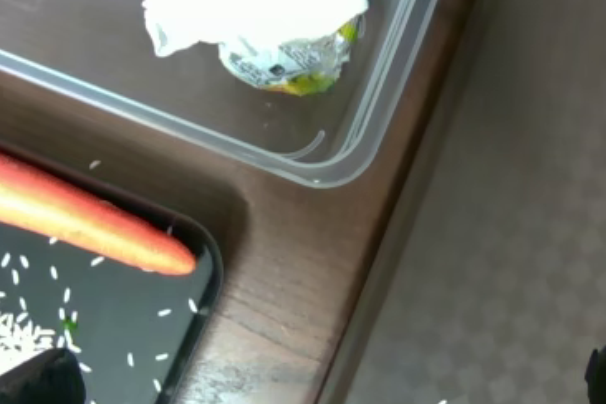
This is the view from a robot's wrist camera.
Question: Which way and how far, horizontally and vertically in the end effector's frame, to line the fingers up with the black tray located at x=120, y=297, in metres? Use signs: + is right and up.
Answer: (-0.104, -0.089)

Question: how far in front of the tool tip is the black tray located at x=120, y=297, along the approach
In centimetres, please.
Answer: 13.6

